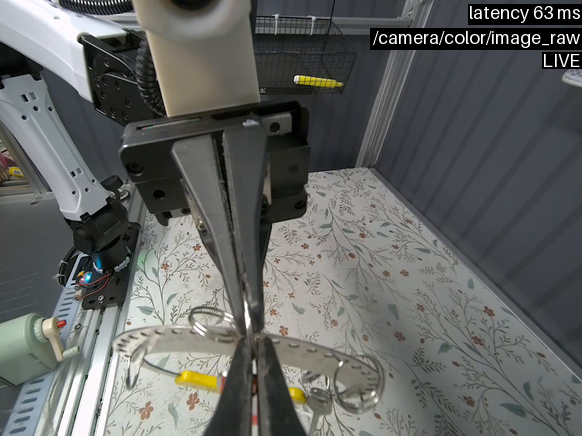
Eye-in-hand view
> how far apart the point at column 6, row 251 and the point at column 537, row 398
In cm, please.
Roughly 100.3 centimeters
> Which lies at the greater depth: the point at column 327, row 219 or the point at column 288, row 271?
The point at column 327, row 219
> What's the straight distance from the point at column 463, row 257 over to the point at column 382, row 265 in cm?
Roughly 20.5 centimeters
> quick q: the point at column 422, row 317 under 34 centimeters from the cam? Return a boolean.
False
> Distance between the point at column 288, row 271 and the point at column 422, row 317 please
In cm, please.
Roughly 25.5 centimeters
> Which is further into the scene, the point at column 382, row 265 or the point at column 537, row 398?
The point at column 382, row 265
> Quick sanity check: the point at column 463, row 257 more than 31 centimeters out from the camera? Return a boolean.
True
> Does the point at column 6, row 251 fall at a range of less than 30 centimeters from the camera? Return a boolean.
False
